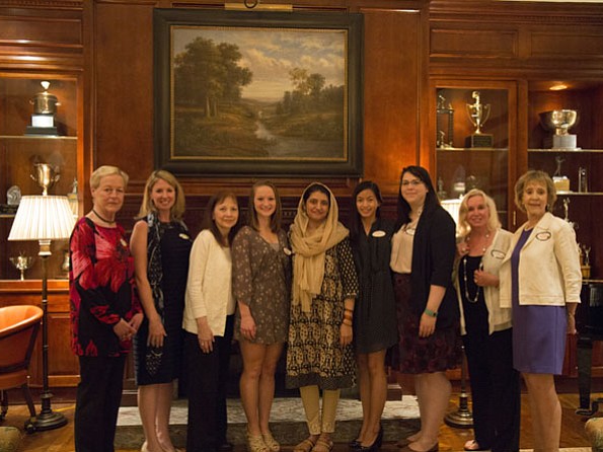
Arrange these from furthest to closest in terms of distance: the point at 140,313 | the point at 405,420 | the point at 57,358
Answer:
the point at 57,358
the point at 405,420
the point at 140,313

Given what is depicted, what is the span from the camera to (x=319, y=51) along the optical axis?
428cm

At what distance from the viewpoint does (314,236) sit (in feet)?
11.2

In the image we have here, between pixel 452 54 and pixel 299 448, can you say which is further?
pixel 452 54

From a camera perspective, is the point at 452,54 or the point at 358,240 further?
the point at 452,54

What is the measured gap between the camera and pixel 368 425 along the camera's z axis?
11.4ft

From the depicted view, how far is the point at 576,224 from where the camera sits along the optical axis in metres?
5.20

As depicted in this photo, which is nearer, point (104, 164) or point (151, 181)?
point (151, 181)

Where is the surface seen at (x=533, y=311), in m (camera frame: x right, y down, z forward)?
(1.17, 0.43, 3.03)

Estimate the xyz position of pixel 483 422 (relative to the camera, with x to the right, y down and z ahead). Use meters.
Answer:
(1.05, 1.13, 3.48)

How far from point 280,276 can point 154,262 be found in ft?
2.26

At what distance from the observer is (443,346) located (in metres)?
3.39

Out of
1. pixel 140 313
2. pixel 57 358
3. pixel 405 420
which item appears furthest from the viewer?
pixel 57 358

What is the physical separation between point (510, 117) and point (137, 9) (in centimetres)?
300

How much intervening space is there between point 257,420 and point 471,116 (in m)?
3.09

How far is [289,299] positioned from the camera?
3442 millimetres

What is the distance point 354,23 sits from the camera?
167 inches

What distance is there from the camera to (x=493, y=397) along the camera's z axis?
334 centimetres

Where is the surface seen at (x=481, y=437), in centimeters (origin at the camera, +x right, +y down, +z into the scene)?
(105, 123, 350)

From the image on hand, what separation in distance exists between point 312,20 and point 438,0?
1.13m

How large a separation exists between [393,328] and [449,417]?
1.13 meters

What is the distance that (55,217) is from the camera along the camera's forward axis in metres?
4.16

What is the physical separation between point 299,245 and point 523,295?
121 centimetres
